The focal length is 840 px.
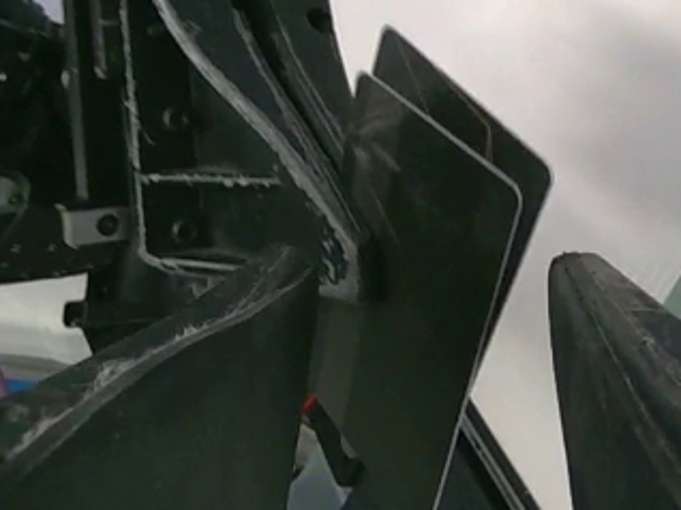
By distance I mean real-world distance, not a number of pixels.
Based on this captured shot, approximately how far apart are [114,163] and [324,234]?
0.084 metres

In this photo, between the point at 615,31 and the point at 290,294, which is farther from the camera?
the point at 615,31

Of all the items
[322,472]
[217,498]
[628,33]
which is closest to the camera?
[217,498]

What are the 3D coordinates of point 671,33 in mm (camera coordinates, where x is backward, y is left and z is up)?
(-339, -141, 95)

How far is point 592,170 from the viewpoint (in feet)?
1.198

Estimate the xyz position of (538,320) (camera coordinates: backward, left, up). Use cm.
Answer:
(-37.8, -9.0, -2.9)

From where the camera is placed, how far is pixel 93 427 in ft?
0.240

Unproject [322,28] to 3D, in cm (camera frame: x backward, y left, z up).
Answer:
(-22.1, 0.5, 6.0)

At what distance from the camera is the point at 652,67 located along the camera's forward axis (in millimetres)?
345

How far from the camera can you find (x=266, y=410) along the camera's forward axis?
11.3cm

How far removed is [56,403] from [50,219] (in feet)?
0.902

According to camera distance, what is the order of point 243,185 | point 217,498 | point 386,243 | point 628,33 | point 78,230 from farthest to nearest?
1. point 628,33
2. point 78,230
3. point 243,185
4. point 386,243
5. point 217,498

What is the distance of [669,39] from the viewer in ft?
1.113

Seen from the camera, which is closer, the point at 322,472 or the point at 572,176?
the point at 572,176

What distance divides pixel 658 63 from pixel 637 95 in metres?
0.017

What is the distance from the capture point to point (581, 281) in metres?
0.119

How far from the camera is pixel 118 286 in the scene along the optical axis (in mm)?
441

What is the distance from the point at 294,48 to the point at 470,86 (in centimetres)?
26.7

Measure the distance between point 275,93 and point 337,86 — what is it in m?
0.017

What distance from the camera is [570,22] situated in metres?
0.398

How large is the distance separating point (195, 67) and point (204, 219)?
0.132 feet

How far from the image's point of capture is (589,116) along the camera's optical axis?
0.373 m
